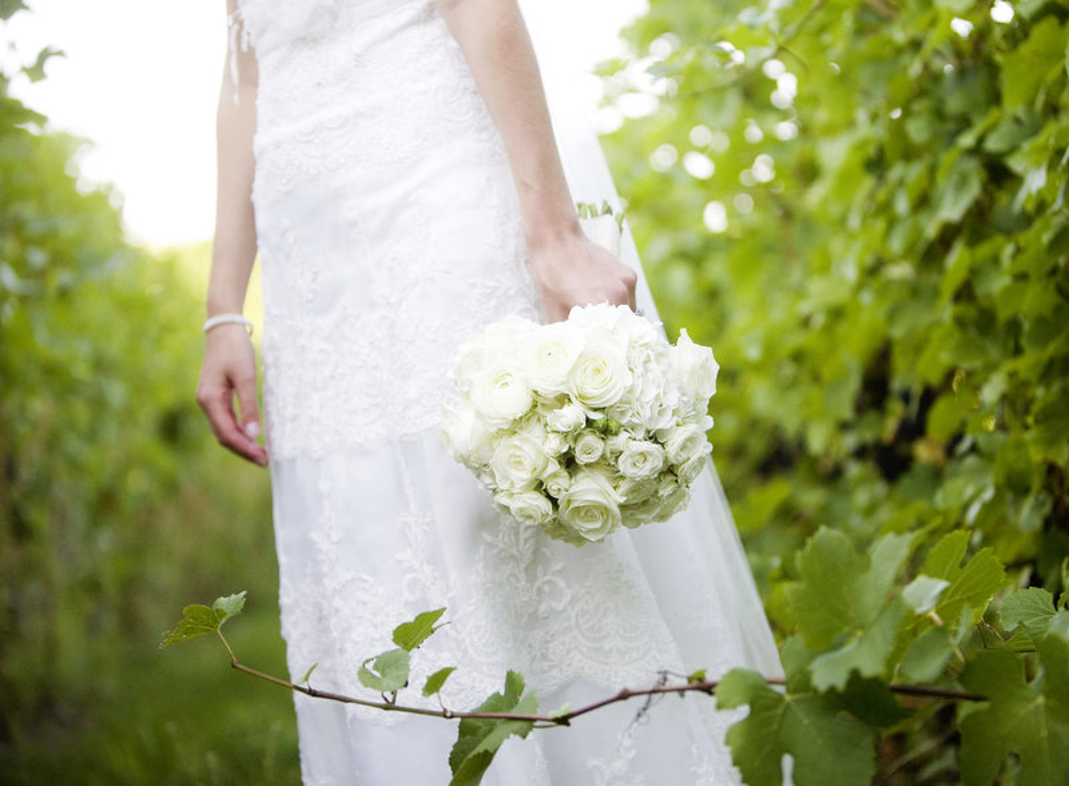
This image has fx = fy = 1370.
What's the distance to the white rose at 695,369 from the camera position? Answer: Its depth is about 120.4cm.
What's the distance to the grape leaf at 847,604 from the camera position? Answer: Its depth is about 99.1cm.
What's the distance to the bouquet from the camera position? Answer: Its depth is about 114.9cm.
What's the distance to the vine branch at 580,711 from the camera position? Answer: Its depth is about 100.9cm.
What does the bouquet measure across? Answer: Maybe 22.4cm.
